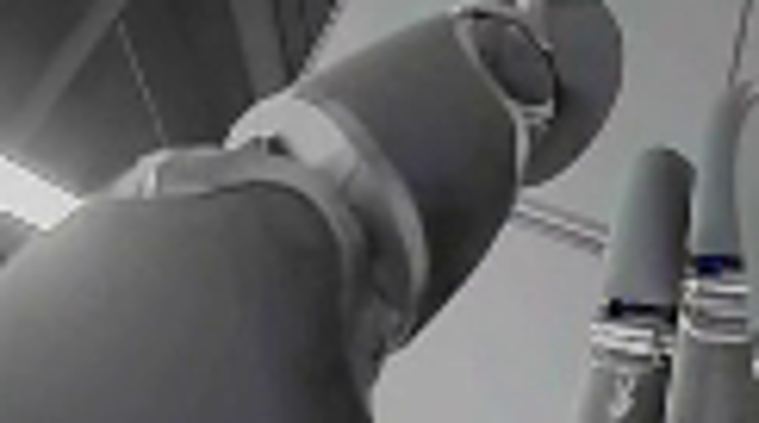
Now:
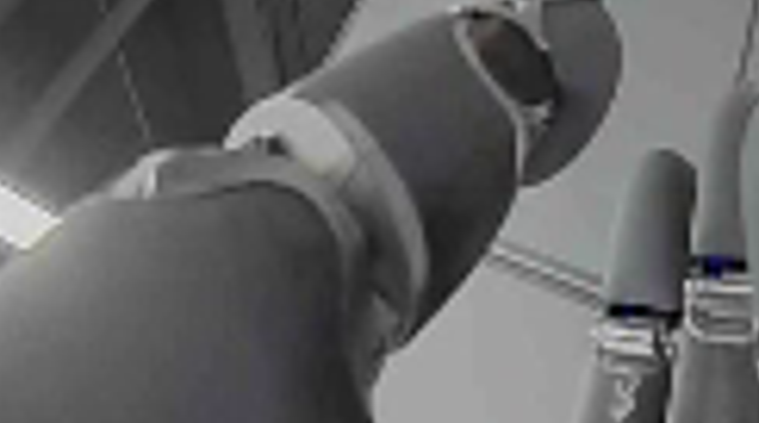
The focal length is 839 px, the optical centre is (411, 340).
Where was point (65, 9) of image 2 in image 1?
out of view
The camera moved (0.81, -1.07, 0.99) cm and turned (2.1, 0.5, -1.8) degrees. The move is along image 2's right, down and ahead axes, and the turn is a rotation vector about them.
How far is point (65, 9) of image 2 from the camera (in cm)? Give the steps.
Match in image 1: out of view, so can't triangulate
Depth ~ 247.9 cm
